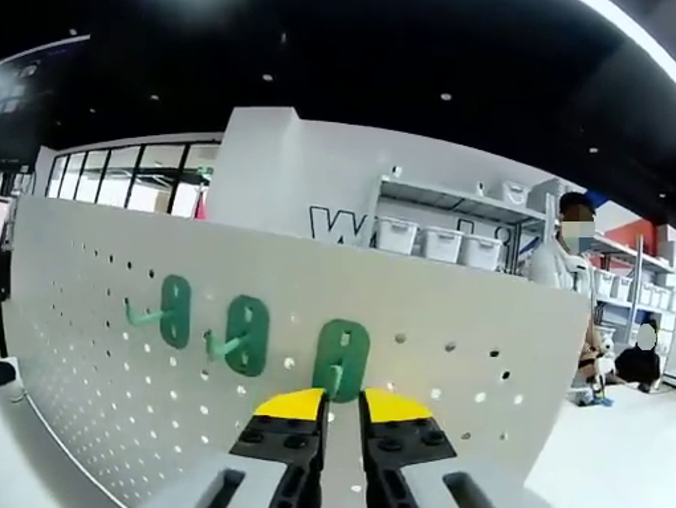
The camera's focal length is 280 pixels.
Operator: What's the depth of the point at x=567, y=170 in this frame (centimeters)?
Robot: 243 centimeters
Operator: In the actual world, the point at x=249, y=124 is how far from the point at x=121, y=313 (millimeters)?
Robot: 2958 millimeters
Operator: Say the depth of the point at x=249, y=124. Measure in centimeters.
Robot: 264 centimeters
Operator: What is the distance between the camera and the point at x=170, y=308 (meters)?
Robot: 0.15 meters
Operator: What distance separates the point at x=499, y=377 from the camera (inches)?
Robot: 5 inches
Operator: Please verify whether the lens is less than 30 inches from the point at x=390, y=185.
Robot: no
